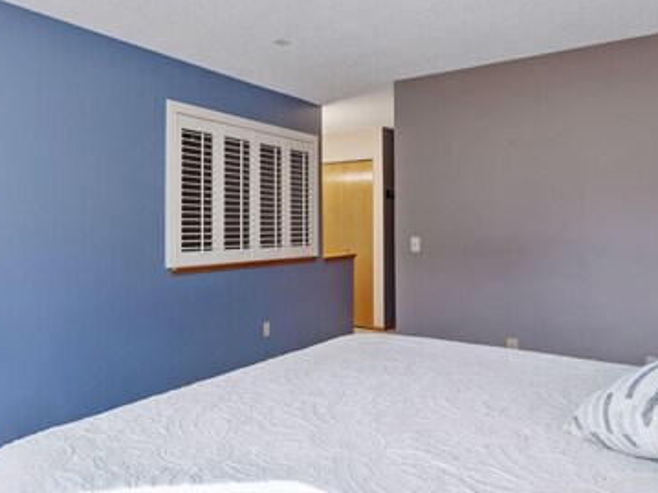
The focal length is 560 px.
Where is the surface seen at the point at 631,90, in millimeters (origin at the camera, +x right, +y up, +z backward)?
(1815, 954, -3599)

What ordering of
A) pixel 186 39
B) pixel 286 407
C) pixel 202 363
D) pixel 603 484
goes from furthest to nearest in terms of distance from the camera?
pixel 202 363, pixel 186 39, pixel 286 407, pixel 603 484

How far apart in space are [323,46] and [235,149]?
1.05 meters

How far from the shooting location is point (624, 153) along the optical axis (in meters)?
3.65

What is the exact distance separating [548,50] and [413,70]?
880mm

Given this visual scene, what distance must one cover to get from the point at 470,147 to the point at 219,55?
6.19 ft

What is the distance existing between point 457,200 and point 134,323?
2.42 meters

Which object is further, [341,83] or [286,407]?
[341,83]

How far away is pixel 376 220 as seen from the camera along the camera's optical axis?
6.43 meters

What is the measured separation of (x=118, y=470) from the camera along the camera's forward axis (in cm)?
119

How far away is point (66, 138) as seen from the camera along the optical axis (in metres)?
2.94

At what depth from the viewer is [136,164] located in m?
3.35

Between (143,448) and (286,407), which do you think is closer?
(143,448)

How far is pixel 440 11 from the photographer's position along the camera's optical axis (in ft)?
9.77

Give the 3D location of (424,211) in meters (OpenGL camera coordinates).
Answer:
(0.70, 0.27, -4.34)

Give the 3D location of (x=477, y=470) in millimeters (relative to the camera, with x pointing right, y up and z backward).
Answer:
(318, -489, -1299)

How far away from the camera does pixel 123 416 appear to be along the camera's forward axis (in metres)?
1.52

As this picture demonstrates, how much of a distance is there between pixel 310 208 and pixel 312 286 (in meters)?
0.69

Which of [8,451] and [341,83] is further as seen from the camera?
[341,83]

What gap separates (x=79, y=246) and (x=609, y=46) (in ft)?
11.2

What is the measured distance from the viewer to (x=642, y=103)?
3.58m

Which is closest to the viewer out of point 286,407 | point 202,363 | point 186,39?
point 286,407

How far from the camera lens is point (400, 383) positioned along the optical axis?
1.96 meters
